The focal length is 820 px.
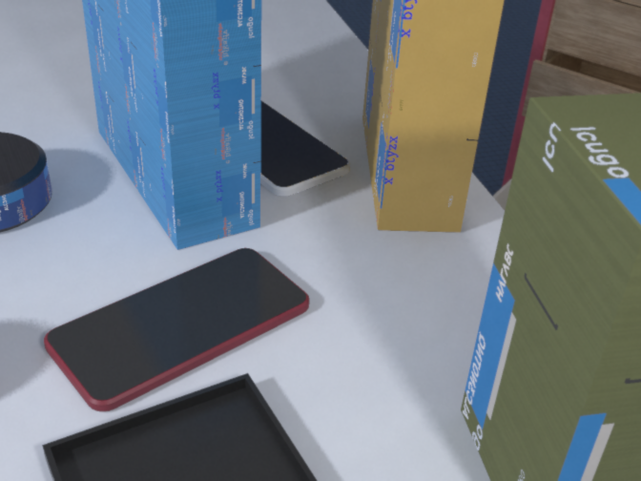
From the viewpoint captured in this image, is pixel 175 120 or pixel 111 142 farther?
pixel 111 142

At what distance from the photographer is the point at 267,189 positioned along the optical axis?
1.981ft

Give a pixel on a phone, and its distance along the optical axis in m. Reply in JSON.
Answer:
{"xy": [173, 327], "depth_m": 0.468}

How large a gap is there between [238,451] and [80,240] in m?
0.210

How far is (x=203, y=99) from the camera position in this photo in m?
0.486

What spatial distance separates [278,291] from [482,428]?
6.04 inches

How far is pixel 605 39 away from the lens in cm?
170.1

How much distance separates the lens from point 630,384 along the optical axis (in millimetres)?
299

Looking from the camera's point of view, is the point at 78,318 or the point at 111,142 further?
the point at 111,142

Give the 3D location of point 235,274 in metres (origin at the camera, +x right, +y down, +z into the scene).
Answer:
(-0.053, 0.021, 0.509)

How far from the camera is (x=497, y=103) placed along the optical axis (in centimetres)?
282.1

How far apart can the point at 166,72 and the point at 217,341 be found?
155mm

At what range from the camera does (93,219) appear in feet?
1.845

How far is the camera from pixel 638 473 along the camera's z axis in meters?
0.336

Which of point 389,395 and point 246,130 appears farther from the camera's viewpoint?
point 246,130

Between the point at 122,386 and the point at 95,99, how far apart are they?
0.942 feet

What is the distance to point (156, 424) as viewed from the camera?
418 mm

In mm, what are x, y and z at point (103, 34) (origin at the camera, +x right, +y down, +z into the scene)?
(-149, -142, 564)
